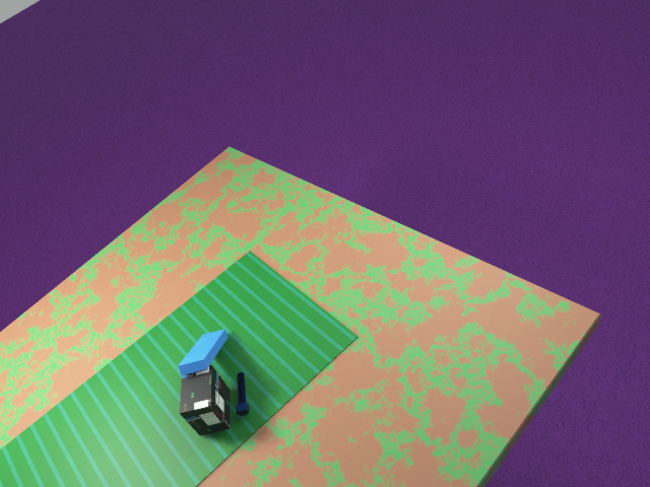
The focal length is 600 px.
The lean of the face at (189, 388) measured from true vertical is 90 degrees.
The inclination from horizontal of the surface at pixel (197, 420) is 90 degrees.
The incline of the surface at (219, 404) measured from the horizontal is 90 degrees.
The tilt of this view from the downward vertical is 45 degrees.
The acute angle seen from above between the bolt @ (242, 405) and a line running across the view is 81 degrees.
